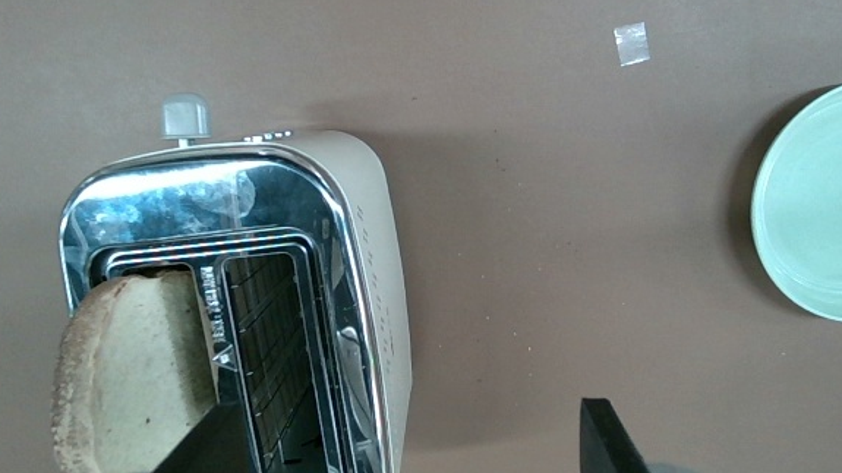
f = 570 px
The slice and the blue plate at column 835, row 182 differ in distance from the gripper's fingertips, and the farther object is the blue plate.
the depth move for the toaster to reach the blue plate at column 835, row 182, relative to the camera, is farther
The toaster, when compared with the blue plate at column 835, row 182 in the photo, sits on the left.
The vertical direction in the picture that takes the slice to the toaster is up.
